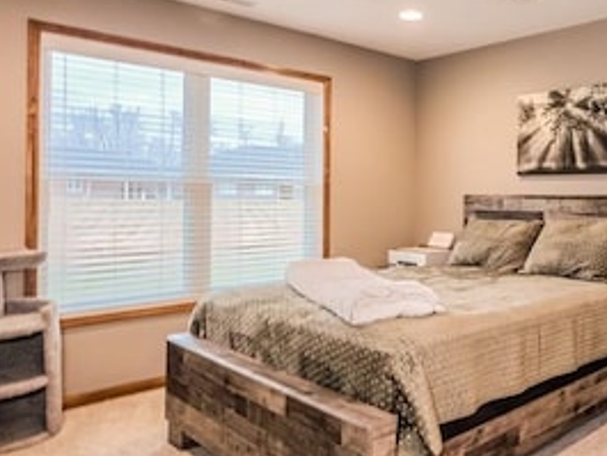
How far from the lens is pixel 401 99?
5149 mm

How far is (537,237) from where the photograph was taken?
12.1 ft

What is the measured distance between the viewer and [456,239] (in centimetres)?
433

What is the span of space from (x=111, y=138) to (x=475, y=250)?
8.04 feet

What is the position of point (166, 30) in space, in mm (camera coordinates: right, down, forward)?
(-823, -1303, 4050)

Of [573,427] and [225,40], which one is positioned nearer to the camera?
[573,427]

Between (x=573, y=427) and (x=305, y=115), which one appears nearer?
(x=573, y=427)

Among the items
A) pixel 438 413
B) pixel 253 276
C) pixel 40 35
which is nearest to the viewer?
pixel 438 413

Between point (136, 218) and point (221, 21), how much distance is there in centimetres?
147

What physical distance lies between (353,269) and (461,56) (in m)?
2.65

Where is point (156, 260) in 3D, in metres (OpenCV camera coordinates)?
(-0.88, 0.20, 4.19)

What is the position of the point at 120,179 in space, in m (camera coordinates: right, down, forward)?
(-1.06, -0.32, 4.02)

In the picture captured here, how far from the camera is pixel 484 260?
378cm

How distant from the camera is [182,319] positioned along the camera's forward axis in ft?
14.0

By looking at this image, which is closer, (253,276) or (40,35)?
(40,35)

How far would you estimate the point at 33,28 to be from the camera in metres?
3.69

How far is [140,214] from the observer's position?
4118mm

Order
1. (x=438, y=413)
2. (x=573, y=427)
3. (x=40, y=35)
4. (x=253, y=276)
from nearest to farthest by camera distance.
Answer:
(x=438, y=413) → (x=573, y=427) → (x=40, y=35) → (x=253, y=276)

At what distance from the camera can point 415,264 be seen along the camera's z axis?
4.36 meters

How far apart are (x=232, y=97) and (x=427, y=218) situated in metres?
2.01

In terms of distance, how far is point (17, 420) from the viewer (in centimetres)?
352

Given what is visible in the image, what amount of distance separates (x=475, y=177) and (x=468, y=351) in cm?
280

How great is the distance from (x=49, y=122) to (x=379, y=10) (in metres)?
2.09
